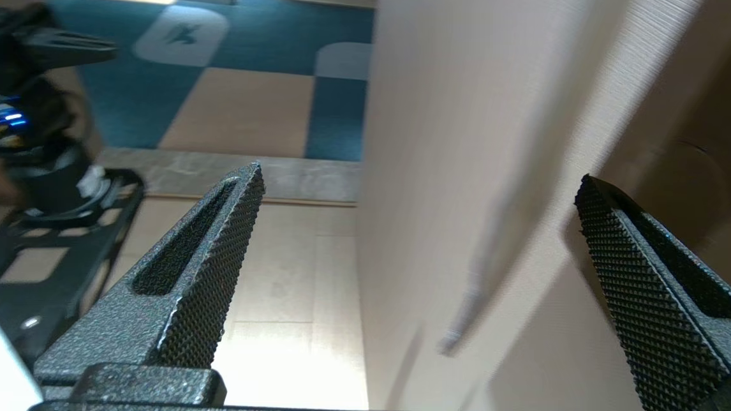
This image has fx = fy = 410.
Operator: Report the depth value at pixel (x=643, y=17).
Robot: 6.0 inches
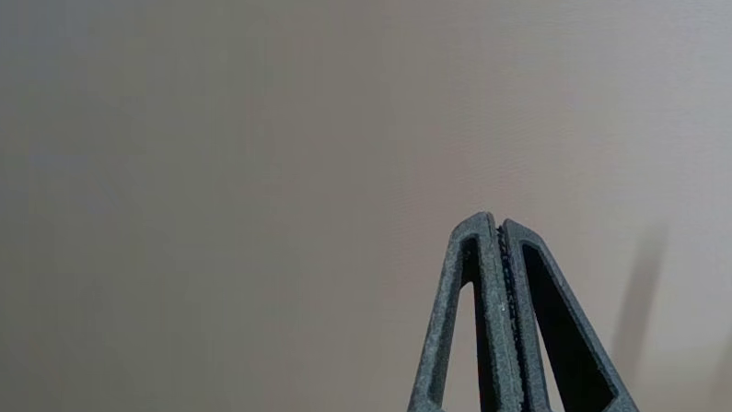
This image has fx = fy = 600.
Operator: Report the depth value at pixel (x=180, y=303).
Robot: 22.2 inches
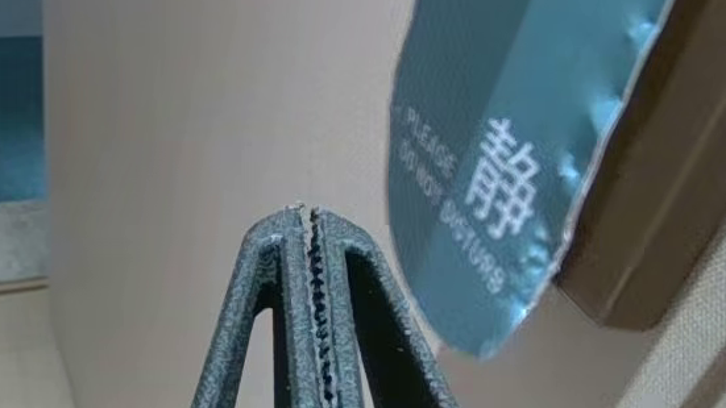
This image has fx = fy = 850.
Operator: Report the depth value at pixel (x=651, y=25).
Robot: 6.9 inches
